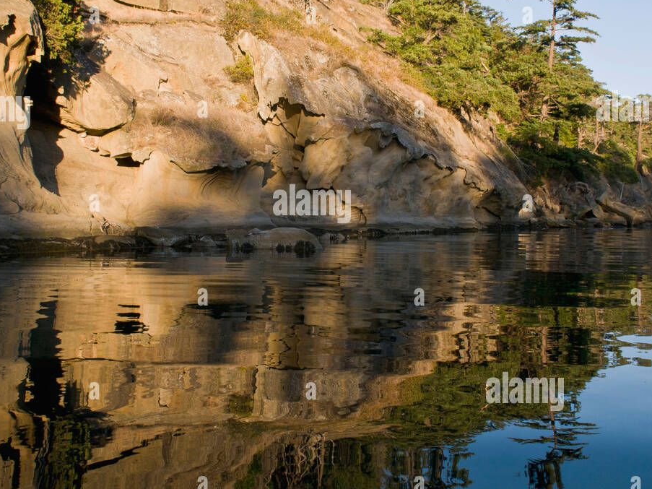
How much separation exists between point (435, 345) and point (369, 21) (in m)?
37.1

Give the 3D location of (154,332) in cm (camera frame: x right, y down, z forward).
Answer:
(-165, 85, 643)

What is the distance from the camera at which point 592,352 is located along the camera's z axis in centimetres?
595

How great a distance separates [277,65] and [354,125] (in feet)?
13.3

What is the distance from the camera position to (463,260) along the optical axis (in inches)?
634

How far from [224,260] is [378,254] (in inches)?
167

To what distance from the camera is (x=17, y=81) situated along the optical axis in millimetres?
18729

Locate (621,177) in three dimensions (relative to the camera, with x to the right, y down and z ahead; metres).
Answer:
(26.11, -5.95, 59.82)

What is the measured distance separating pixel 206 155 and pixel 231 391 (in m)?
18.0

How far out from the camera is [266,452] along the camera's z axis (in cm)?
348

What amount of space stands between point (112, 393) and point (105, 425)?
0.62m

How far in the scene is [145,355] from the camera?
5.49m

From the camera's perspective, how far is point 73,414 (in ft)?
12.9

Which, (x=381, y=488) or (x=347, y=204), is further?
(x=347, y=204)

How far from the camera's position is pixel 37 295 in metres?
8.80

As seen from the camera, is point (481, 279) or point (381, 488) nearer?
point (381, 488)

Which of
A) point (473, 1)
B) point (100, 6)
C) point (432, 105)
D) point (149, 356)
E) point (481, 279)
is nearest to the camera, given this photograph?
point (149, 356)

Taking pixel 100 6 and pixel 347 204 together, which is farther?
pixel 347 204

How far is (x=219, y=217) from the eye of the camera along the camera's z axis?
21.8m

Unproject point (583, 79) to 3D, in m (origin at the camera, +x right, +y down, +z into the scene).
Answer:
(19.78, -12.64, 51.78)

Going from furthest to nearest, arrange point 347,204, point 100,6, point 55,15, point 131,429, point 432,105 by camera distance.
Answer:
point 432,105, point 347,204, point 100,6, point 55,15, point 131,429

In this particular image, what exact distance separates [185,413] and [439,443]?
1506mm

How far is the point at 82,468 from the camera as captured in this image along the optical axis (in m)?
3.19
